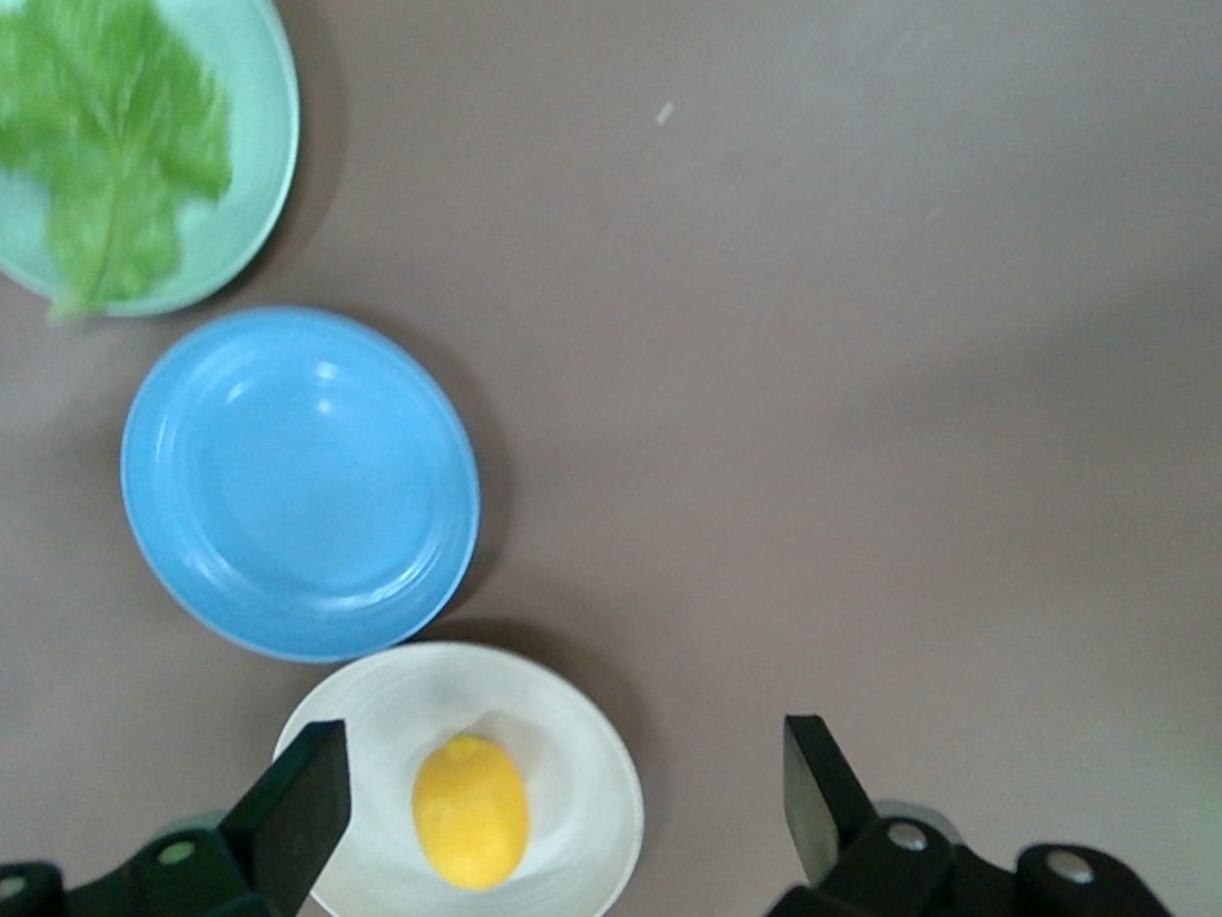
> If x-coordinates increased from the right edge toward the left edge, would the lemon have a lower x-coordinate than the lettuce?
Yes.
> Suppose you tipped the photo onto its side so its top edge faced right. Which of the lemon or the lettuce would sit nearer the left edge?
The lemon.
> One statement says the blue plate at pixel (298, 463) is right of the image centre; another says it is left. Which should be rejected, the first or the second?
The first.
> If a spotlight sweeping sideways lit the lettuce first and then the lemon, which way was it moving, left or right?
Right.
